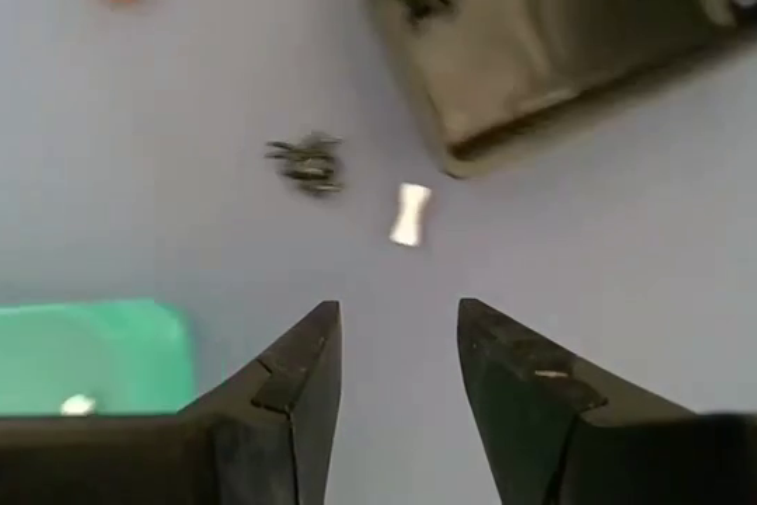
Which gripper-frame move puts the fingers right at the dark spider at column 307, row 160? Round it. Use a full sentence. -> To land the fingertips on the dark spider at column 307, row 160, translate the gripper 0.03 meters to the left, 0.02 meters up and 0.10 meters forward.
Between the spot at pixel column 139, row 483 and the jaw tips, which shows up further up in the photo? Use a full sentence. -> In the photo, the jaw tips appear further up.
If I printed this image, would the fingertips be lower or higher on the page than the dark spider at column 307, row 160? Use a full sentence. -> The fingertips are lower in the image.
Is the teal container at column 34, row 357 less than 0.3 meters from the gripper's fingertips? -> Yes
